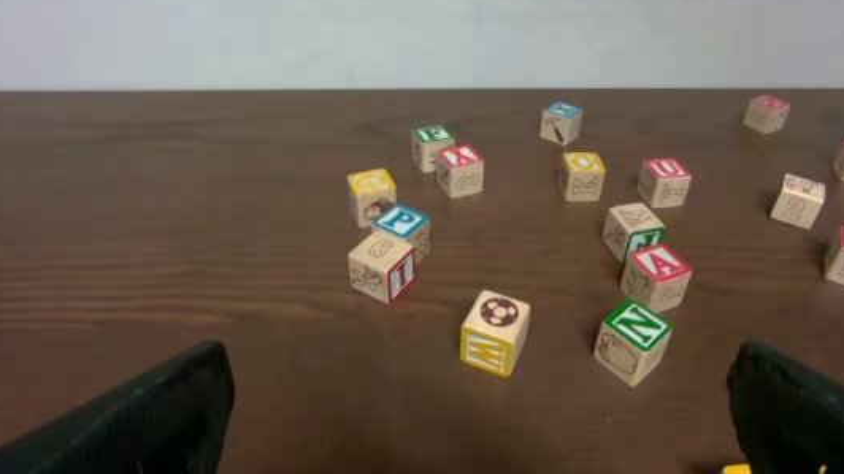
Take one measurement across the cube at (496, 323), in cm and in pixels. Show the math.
True size ≈ 4.2 cm
Edge pixels: (481, 369), (505, 297)
Size in the image = sqrt((505 - 481)^2 + (369 - 297)^2) = 76 px
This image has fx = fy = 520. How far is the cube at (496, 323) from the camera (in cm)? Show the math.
Distance from the camera = focal length * true size / size in the image = 520 * 4.2 / 76 = 28.7 cm
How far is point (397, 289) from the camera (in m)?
0.33
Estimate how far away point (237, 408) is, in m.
0.26
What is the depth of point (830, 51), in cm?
65.7
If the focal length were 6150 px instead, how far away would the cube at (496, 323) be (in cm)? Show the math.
Distance from the camera = focal length * true size / size in the image = 6150 * 4.2 / 76 = 339.9 cm
